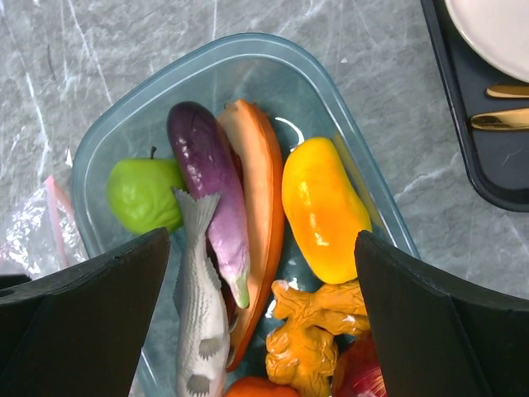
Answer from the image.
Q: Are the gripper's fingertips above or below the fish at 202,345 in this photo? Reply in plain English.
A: In the photo, the gripper's fingertips are above the fish at 202,345.
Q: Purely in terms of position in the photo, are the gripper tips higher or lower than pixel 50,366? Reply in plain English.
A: The gripper tips are higher in the photo.
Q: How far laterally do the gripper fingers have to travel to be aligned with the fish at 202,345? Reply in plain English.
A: About 4.9 centimetres left, I think.
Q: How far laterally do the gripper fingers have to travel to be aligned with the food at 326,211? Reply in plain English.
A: About 4.7 centimetres right, I think.
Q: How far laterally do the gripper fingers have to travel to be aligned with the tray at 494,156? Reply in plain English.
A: About 18.1 centimetres right, I think.
